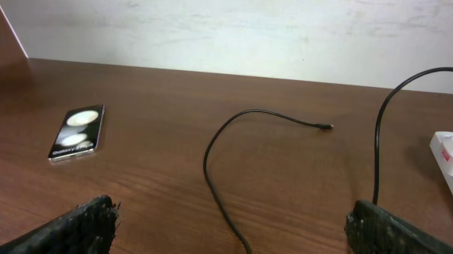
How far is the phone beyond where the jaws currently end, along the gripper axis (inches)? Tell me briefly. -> 11.3 in ahead.
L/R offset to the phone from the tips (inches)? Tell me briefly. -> Looks like 10.5 in left.
